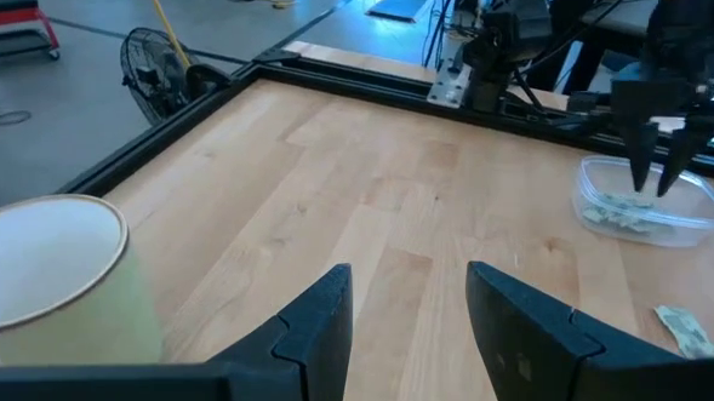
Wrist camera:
[request] What is the distance between the camera and pixel (184, 24)?
[reply] 143.0 inches
[request] how far pixel (527, 400) from pixel (609, 240)
[reply] 17.3 inches
[request] Between pixel (517, 339) and pixel (609, 240), what's closest to the camera?
[reply] pixel (517, 339)
